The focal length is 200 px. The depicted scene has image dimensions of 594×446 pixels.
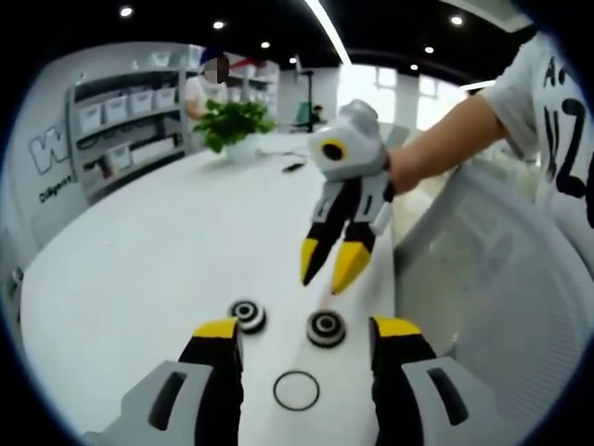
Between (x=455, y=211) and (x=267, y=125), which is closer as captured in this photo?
(x=455, y=211)

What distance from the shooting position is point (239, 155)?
2.551 ft

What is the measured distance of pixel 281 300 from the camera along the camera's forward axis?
233 millimetres

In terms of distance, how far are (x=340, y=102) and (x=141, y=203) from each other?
4664mm

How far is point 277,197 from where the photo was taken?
48.8 centimetres

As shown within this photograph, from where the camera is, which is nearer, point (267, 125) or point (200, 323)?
point (200, 323)

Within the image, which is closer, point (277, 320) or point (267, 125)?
point (277, 320)

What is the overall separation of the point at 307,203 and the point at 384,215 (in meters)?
0.291

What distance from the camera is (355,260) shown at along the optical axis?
0.168 m

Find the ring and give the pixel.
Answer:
(295, 391)

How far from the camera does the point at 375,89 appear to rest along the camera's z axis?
354.7 cm

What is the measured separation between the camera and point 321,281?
10.31 inches

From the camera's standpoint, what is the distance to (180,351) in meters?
0.157

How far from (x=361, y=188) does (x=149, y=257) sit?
0.373 m

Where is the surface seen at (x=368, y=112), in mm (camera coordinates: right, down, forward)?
(66, -117, 168)

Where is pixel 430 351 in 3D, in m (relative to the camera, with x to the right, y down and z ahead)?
(0.057, 0.055, 0.063)

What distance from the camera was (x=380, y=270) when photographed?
276 millimetres

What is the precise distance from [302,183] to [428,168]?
1.286 ft
